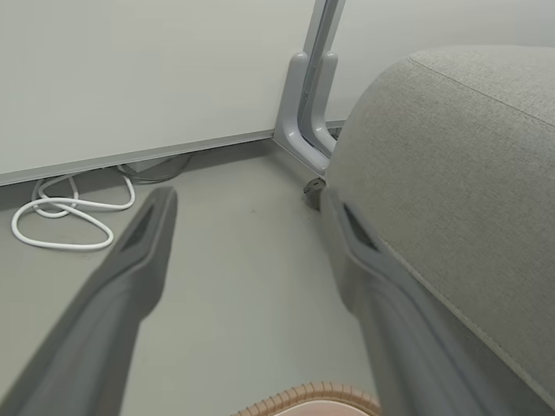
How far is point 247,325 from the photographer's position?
51.5cm

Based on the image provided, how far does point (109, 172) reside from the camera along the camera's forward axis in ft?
2.231

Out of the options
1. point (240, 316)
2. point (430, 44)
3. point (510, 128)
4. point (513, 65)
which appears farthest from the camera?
point (430, 44)

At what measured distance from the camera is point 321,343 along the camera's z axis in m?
0.516

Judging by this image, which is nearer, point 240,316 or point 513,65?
point 513,65

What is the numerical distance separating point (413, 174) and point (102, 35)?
1.409 ft

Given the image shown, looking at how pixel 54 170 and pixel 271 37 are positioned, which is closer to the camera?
pixel 54 170

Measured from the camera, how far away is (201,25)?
54.7 cm

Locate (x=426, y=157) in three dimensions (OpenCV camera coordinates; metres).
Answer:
(0.165, -0.055, 0.425)

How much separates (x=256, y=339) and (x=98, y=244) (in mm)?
261

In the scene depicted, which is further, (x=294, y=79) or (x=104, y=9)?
(x=294, y=79)

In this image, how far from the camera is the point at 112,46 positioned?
1.613 feet

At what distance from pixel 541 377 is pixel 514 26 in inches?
41.51

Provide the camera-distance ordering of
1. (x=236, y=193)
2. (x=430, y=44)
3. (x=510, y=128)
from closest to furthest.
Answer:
(x=510, y=128) < (x=236, y=193) < (x=430, y=44)

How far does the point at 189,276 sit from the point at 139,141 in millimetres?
237

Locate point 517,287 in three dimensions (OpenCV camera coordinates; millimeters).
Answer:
(226, 74, 373)

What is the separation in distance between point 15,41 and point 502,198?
559 millimetres

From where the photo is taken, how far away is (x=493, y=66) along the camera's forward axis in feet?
1.377

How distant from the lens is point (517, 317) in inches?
14.96

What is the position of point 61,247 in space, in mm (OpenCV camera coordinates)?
(-303, 57, 535)

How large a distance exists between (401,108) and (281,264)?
0.295 m

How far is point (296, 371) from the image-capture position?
18.92 inches

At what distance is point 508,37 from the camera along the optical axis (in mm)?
1079
